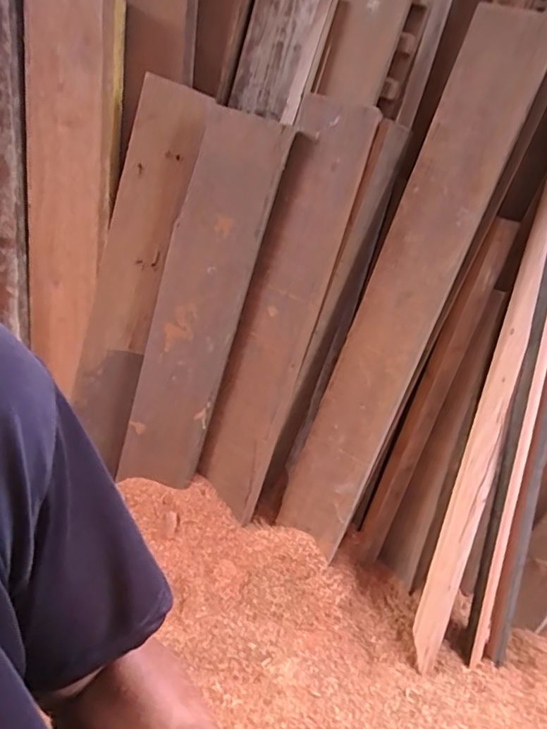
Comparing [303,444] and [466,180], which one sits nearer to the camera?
[466,180]

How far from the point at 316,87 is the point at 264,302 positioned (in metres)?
0.316

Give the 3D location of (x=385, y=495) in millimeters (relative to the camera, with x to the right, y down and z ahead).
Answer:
(195, 228, 897)

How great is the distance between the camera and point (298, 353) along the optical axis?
777mm

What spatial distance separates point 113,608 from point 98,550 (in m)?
0.044

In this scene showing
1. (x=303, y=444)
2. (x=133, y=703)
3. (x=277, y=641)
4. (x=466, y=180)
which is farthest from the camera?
(x=303, y=444)

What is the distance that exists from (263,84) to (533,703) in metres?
1.052

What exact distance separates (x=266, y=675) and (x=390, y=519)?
1.070ft

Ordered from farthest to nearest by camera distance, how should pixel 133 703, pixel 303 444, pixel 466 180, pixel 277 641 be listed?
1. pixel 303 444
2. pixel 277 641
3. pixel 466 180
4. pixel 133 703

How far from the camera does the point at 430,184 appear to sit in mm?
714

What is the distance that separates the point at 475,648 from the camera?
2.835 ft

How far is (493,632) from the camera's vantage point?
85.2 centimetres

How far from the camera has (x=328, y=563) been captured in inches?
33.88

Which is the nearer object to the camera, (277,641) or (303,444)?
(277,641)

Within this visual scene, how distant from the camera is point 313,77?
74.2 cm

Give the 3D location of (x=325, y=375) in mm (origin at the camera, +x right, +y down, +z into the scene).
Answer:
(88, 19, 879)

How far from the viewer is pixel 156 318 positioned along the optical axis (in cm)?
84.3

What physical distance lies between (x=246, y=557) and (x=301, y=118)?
0.687 metres

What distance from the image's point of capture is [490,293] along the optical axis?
30.41 inches

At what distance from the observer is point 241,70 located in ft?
2.818

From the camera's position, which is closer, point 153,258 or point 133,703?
point 133,703

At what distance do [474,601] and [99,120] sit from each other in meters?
0.986

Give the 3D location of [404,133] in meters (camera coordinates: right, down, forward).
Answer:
(0.178, -0.314, 0.704)
